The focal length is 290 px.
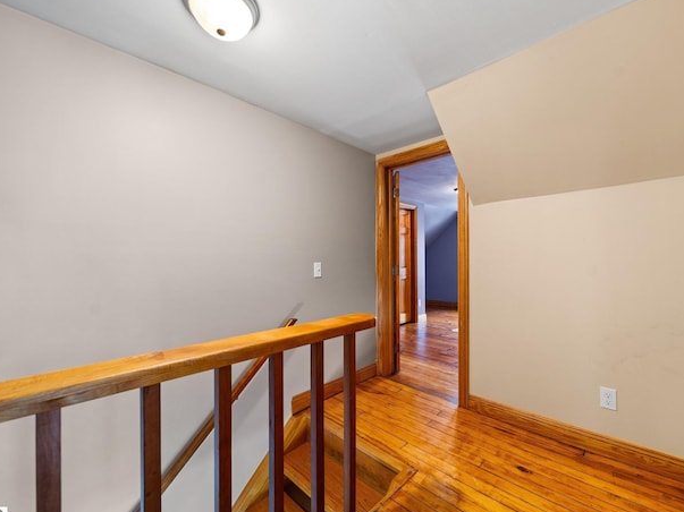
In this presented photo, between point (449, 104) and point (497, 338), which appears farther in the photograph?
point (497, 338)

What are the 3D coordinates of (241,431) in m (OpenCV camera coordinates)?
(-0.64, 1.12, 1.87)

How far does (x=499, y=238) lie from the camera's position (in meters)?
2.02

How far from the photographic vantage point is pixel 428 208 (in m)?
5.72

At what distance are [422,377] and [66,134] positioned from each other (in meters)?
2.96

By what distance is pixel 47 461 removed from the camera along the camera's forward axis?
0.55 metres

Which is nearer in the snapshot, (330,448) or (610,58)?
(610,58)

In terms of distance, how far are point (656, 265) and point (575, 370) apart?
72 cm

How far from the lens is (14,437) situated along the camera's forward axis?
122 cm

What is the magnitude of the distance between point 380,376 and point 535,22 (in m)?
2.65

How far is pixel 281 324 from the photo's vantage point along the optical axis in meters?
2.06

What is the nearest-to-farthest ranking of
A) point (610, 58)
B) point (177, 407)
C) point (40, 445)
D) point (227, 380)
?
point (40, 445) < point (227, 380) < point (610, 58) < point (177, 407)

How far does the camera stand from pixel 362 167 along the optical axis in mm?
2669

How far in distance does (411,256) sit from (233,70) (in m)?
3.99

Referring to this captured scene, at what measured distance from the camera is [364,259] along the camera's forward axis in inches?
106

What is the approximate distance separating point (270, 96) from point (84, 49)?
876mm

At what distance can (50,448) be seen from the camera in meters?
0.55

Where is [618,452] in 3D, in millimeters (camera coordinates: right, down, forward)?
(1526, 1085, 1584)

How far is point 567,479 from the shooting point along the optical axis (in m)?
1.45

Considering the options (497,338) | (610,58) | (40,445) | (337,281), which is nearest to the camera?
(40,445)

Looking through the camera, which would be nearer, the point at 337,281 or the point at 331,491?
the point at 331,491

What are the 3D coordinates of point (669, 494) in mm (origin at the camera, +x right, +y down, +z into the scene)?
(1539, 1121, 1345)

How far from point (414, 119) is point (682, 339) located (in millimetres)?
1943
